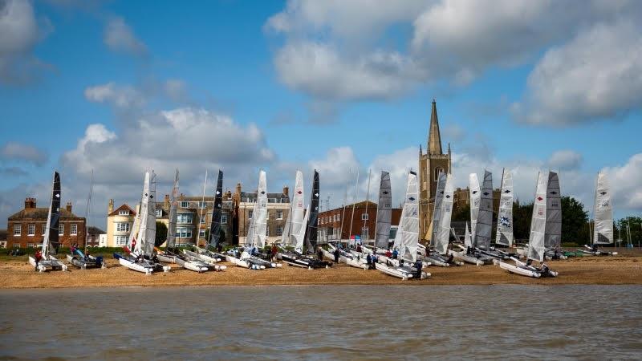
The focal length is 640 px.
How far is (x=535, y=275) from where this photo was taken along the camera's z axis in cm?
4369

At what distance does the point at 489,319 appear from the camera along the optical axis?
24562 millimetres

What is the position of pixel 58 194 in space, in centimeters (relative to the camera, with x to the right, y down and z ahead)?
(-2054, 110, 4997)

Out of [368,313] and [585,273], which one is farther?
[585,273]

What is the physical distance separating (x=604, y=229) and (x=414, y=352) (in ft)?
177

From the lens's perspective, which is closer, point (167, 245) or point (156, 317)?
point (156, 317)

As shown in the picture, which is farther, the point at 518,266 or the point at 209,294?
the point at 518,266

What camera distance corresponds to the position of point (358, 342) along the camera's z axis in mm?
19453

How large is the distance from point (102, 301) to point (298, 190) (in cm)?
2786

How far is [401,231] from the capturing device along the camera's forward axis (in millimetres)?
52719

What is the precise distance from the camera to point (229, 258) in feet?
168

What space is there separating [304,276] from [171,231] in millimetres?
15243

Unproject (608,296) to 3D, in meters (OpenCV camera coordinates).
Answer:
(14.98, 6.04, 33.19)

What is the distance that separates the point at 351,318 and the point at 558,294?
15389mm

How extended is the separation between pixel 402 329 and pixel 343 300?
32.6 ft

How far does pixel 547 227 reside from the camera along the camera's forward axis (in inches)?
2298

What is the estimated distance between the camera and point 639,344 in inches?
756

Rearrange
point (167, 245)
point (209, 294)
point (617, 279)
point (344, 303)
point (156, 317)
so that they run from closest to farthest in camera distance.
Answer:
1. point (156, 317)
2. point (344, 303)
3. point (209, 294)
4. point (617, 279)
5. point (167, 245)

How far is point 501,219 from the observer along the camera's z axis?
6325cm

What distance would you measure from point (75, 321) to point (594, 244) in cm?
5382

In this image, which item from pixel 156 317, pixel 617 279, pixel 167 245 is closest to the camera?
pixel 156 317

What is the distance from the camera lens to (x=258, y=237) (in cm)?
5847

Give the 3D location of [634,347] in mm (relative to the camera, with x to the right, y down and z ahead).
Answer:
(9187, 4905, 18688)
